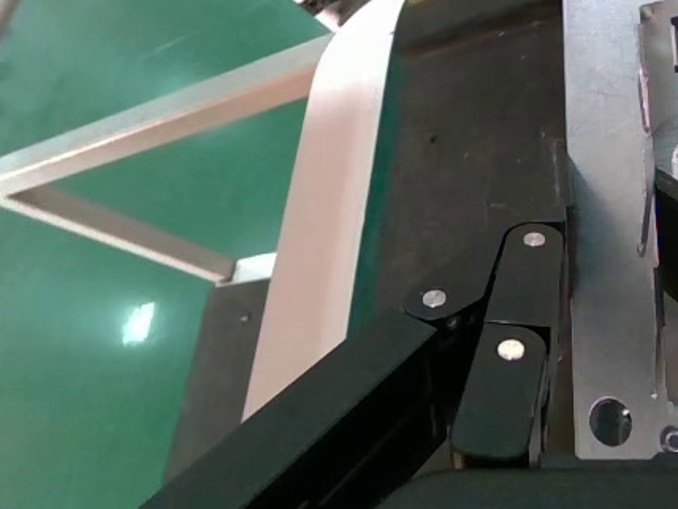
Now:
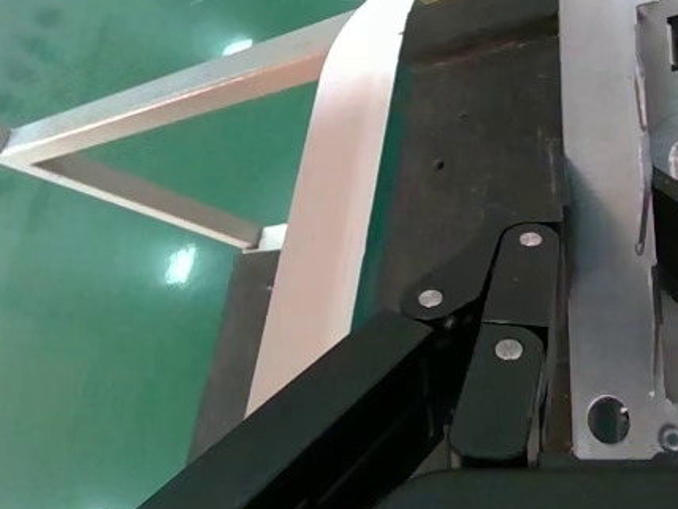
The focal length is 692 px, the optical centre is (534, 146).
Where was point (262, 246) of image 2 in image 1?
[236, 278]
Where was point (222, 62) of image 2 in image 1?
[206, 85]
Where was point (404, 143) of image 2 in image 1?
[400, 124]
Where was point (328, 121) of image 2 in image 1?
[322, 119]
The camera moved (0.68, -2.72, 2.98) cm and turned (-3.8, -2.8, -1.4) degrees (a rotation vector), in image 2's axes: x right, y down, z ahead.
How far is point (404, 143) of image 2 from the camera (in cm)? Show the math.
In image 1: (400, 124)
Lens distortion: small
With the camera's turn undone = (400, 124) rotated by (3.8, 2.8, 1.4) degrees = (435, 75)
Shift in y = 75 − 143 = -68 px
Pixels from centre = 75 − 146 = -71 px
Depth = (focal length × move down − pixels from centre × move ahead) / shift = (692 × (-2.72) − (-71) × 2.98) / (-68) = (-1882.24 − (-211.58)) / (-68) = -1670.66 / (-68) = 24.6 cm
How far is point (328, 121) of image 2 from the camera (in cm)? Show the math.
In image 1: (322, 119)
Lens distortion: small
With the camera's turn undone = (322, 119) rotated by (3.8, 2.8, 1.4) degrees = (359, 69)
Shift in y = 69 − 121 = -52 px
Pixels from centre = 69 − 146 = -77 px
Depth = (focal length × move down − pixels from centre × move ahead) / shift = (692 × (-2.72) − (-77) × 2.98) / (-52) = (-1882.24 − (-229.46)) / (-52) = -1652.78 / (-52) = 31.8 cm
